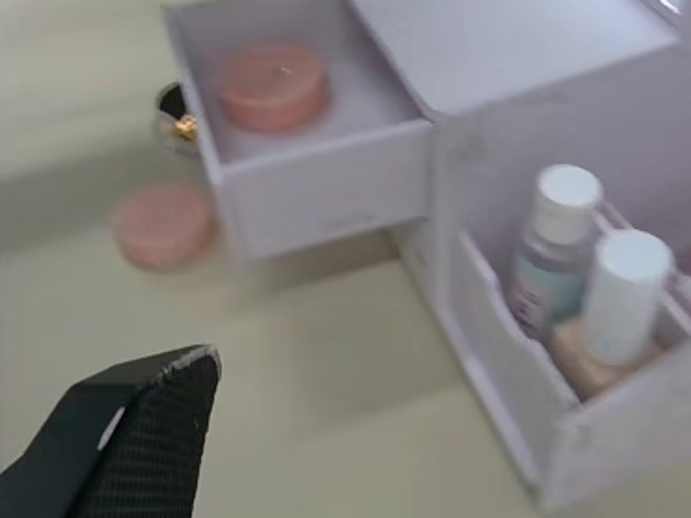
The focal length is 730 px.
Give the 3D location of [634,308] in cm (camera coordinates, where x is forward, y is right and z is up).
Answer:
(23.2, 9.4, -1.6)

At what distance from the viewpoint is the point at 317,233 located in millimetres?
313

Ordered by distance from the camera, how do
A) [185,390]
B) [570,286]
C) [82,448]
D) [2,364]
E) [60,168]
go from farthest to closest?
[60,168] > [2,364] > [570,286] > [185,390] > [82,448]

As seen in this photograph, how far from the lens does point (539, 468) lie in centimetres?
28.6

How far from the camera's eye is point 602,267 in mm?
235

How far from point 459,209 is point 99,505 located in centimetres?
27.0

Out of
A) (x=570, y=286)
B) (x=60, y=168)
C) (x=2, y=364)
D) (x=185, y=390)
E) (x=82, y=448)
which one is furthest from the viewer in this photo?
(x=60, y=168)

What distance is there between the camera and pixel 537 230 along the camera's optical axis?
0.275 metres

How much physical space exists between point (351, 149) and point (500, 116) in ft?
0.201

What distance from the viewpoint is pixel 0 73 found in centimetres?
55.6

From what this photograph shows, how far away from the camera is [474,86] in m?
0.295

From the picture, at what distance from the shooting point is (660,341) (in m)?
0.248

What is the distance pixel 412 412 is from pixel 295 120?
14.9 centimetres

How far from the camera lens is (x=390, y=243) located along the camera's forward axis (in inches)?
16.24

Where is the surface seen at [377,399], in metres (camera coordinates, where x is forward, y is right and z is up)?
(0.341, 0.015, -0.066)

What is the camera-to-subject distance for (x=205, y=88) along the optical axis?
1.254 feet

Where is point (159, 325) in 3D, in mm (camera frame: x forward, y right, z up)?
(380, -94, -34)

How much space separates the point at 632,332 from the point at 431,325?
0.142 metres

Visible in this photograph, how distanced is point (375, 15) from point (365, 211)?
3.82 inches

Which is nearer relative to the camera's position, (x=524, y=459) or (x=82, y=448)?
(x=82, y=448)

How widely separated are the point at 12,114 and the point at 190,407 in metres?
0.489

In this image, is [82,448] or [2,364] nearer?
[82,448]

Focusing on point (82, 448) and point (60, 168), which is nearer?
point (82, 448)
